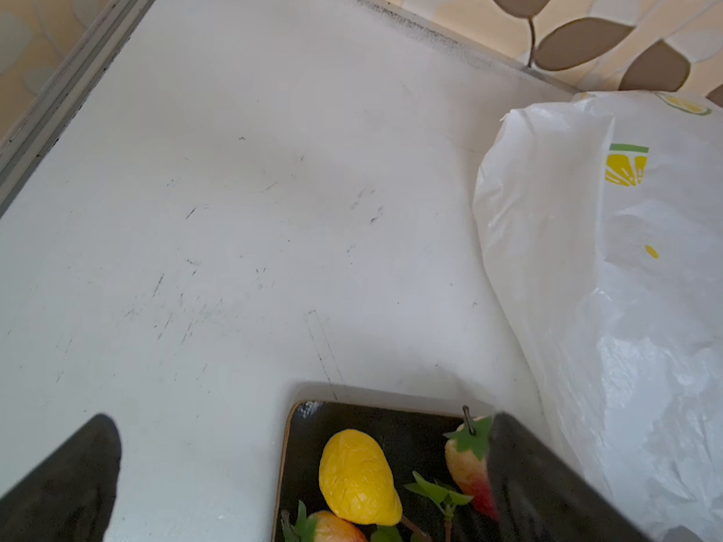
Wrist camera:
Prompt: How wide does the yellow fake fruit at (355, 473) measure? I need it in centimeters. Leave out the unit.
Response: 5

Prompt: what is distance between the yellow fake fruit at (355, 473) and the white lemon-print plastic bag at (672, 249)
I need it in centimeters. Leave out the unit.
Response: 29

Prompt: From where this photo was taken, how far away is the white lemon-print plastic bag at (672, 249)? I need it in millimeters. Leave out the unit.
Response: 304

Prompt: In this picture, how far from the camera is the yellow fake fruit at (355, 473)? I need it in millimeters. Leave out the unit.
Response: 267

